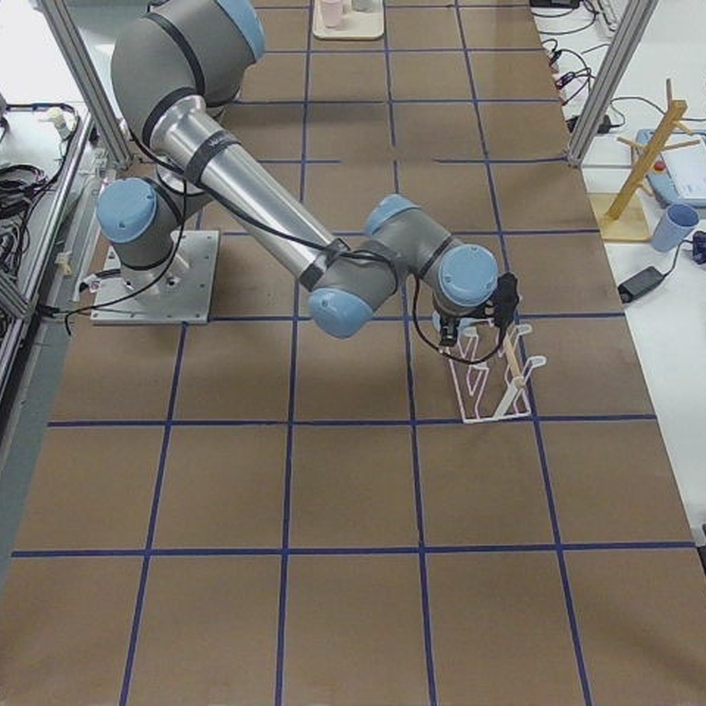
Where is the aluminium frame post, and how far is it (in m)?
(615, 71), 1.178 m
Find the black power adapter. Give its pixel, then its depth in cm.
(647, 278), 129.7 cm
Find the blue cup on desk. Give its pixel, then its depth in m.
(677, 221), 1.300 m
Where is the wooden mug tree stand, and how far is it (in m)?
(625, 212), 1.395 m
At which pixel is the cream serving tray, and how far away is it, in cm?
(349, 28), 171.2 cm
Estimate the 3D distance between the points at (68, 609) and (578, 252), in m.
1.25
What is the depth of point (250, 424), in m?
1.06
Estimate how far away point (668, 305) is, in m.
1.28
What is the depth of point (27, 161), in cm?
235.3
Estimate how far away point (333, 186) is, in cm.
138.0
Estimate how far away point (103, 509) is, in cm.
98.1
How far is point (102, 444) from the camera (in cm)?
104.2
